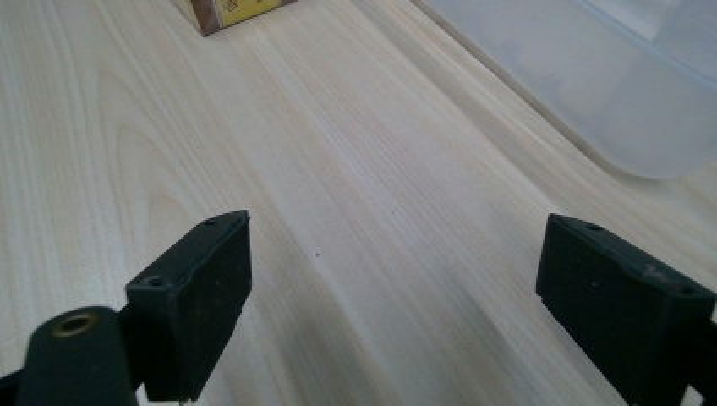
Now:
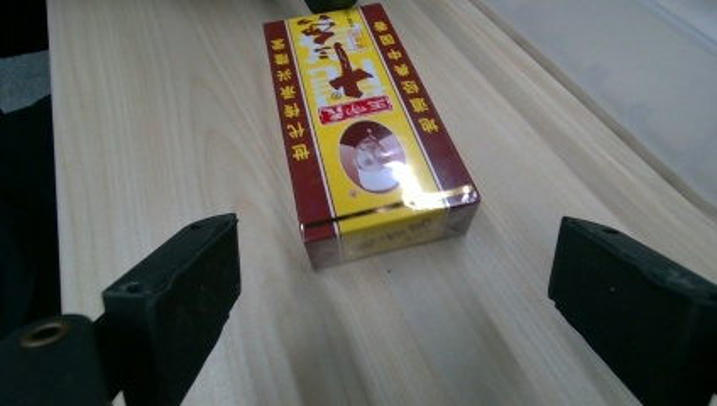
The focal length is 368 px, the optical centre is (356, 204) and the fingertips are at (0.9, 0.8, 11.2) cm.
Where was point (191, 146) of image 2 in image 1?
[101, 143]
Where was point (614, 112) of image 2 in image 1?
[529, 86]
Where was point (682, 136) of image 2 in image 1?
[586, 104]
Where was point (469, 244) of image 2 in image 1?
[397, 222]
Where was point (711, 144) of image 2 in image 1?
[608, 109]
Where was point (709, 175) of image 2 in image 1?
[610, 138]
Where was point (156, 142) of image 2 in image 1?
[59, 141]
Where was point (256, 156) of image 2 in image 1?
[174, 149]
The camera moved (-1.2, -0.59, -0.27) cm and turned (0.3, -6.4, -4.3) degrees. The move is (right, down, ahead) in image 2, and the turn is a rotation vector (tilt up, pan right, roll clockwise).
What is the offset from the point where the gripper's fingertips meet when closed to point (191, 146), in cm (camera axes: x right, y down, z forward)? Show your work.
Same point in image 1: (101, 143)
Lens distortion: small
Without the rotation = (101, 143) rotated by (-0.3, 6.4, 4.3) degrees = (163, 133)
Shift in x = 163 − 191 = -28 px
Pixels from centre = 163 − 356 = -193 px
Depth = (focal length × move right − pixels from centre × move ahead) ÷ shift = (368 × (-1.2) − (-193) × (-0.27)) ÷ (-28) = (-441.6 − 52.11) ÷ (-28) = -493.71 ÷ (-28) = 17.6 cm
Right of the camera = (x − centre x) × depth ÷ focal length = (191 − 356) × 17.6 ÷ 368 = -7.9 cm
Down from the camera = (y − centre y) × depth ÷ focal length = (146 − 204) × 17.6 ÷ 368 = -2.8 cm
Offset = (right, down, depth) − fingertips = (-7.9, -2.8, 17.6) − (0.9, 0.8, 11.2) = (-8.8, -3.6, 6.4) cm
Between the fingers? no
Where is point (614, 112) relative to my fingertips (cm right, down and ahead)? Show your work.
Same point in image 1: (529, 86)
Lens distortion: small
Without the rotation = (529, 86) rotated by (-0.3, 6.4, 4.3) degrees = (591, 96)
Shift in x = 591 − 614 = -23 px
Pixels from centre = 591 − 356 = 235 px
Depth = (focal length × move right − pixels from centre × move ahead) ÷ shift = (368 × (-1.2) − 235 × (-0.27)) ÷ (-23) = (-441.6 − (-63.45)) ÷ (-23) = -378.15 ÷ (-23) = 16.4 cm
Right of the camera = (x − centre x) × depth ÷ focal length = (614 − 356) × 16.4 ÷ 368 = 11.5 cm
Down from the camera = (y − centre y) × depth ÷ focal length = (112 − 204) × 16.4 ÷ 368 = -4.1 cm
Offset = (right, down, depth) − fingertips = (11.5, -4.1, 16.4) − (0.9, 0.8, 11.2) = (10.6, -4.9, 5.2) cm
Between the fingers? no
